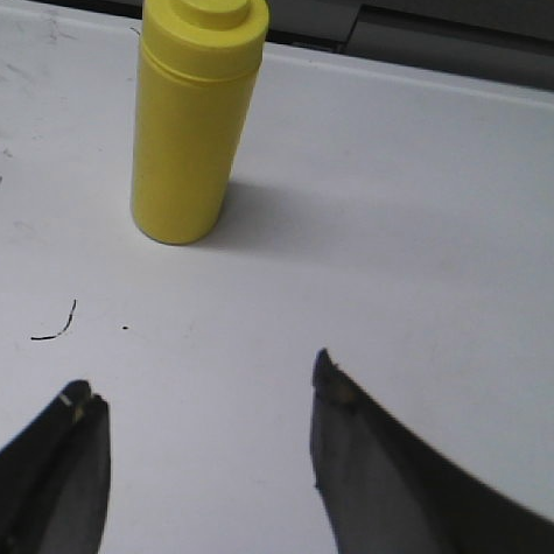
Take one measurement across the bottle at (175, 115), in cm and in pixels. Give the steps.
True span ~ 5.8 cm
Edge pixels: (136, 113), (244, 121)
Span in pixels = sqrt((244 - 136)**2 + (121 - 113)**2) = 108 px
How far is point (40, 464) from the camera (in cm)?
8.0
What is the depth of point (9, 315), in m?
0.349
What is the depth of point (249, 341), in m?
0.363
